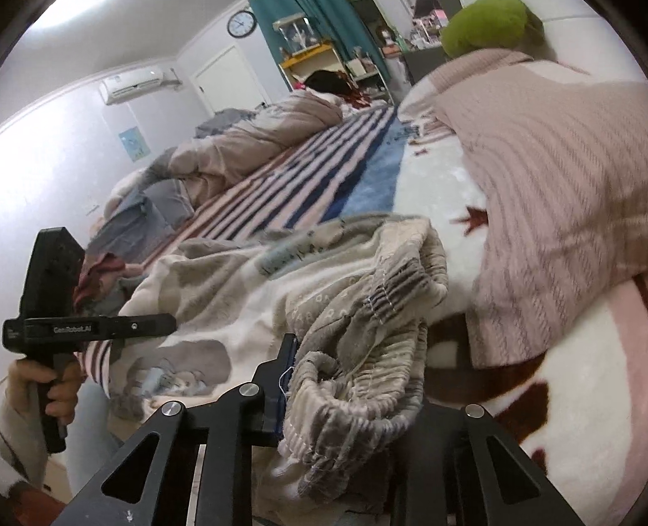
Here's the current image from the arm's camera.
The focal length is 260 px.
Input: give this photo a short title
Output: gripper handling fabric on a bed
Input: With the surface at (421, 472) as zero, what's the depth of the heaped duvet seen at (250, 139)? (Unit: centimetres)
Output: Relative to the surface at (421, 472), the heaped duvet seen at (250, 139) is further back by 86.8cm.
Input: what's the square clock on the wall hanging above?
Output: the clock is round, not square; it's above a white door
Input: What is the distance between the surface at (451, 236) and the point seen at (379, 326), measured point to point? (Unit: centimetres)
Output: Straight-line distance, the surface at (451, 236) to the point seen at (379, 326): 13.8cm.
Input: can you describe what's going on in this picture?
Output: a black gripper is holding a bunched-up, light-coloured piece of fabric over a bed covered in patterned and striped bedding. on the left, someone's hand is gripping another black handheld device. the room behind has pale walls, a wall-mounted air conditioner and a round clock.
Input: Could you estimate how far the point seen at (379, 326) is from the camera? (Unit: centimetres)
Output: Relative to the camera, the point seen at (379, 326) sits at a depth of 8.1cm.
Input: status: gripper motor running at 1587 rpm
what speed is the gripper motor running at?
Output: 1587 rpm
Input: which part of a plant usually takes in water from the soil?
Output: the roots
